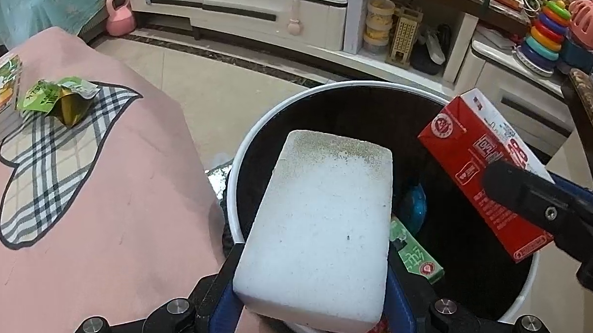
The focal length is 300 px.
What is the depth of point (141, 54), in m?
1.160
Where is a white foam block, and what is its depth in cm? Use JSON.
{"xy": [313, 265], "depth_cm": 9.1}
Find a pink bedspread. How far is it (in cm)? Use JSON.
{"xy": [138, 236], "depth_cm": 16.7}
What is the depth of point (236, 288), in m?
0.088
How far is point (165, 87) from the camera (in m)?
1.020
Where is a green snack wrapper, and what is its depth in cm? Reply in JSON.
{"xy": [67, 98], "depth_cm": 19.8}
